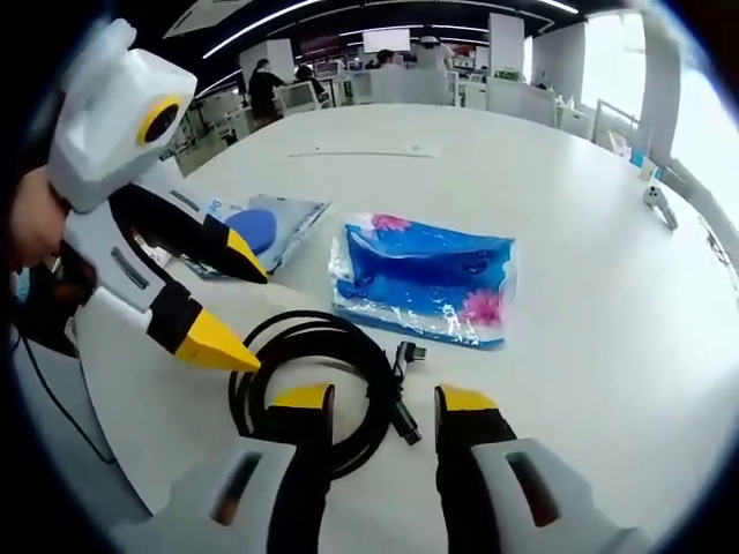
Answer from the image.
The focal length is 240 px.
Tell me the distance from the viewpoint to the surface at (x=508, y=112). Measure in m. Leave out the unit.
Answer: 0.965
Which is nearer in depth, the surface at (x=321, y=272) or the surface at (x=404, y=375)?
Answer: surface at (x=404, y=375)
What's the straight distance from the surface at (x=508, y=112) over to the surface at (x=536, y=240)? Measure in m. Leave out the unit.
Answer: 1.289
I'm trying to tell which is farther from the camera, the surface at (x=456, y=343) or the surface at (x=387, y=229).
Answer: surface at (x=387, y=229)
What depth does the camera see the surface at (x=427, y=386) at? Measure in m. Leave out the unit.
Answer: 0.139
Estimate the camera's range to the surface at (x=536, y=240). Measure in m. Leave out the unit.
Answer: 0.214
